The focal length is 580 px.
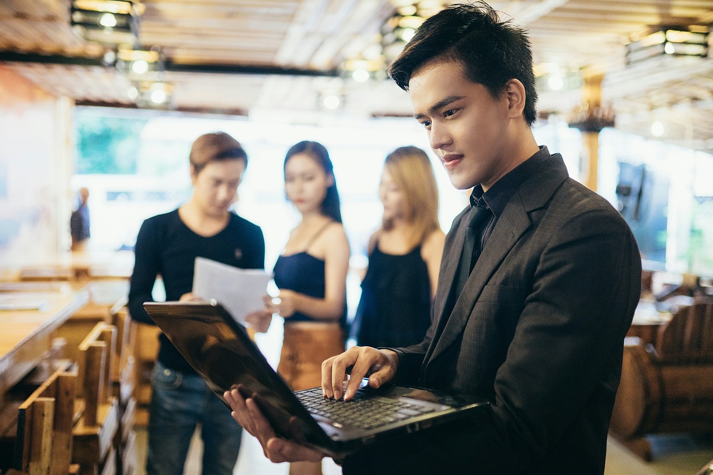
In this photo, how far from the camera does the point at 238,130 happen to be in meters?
9.91

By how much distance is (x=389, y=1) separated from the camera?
14.1 feet

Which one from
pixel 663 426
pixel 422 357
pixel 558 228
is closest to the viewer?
pixel 558 228

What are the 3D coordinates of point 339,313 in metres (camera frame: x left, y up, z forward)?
(0.06, -0.29, 2.20)

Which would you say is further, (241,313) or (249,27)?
(249,27)

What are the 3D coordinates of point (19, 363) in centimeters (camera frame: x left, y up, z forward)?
(148, -56, 254)

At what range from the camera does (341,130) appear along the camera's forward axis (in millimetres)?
10289

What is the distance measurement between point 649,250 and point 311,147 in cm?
658

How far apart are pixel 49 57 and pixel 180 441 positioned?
4.97 meters

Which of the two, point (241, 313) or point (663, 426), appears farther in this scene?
point (663, 426)

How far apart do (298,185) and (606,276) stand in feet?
5.28

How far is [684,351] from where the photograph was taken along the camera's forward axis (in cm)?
396

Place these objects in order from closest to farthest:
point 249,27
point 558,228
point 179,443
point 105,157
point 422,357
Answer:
point 558,228, point 422,357, point 179,443, point 249,27, point 105,157

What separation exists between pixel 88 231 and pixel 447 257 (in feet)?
25.7

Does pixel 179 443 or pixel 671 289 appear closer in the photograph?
pixel 179 443

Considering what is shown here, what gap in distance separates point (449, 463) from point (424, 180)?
1.70 metres

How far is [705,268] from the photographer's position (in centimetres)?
656

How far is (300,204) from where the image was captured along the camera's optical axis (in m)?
2.38

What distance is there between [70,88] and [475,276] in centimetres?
816

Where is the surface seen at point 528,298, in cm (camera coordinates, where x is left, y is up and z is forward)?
(-28, -10, 93)

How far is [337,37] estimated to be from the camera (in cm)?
546

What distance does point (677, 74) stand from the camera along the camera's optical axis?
240 inches

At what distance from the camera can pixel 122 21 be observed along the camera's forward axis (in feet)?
12.3
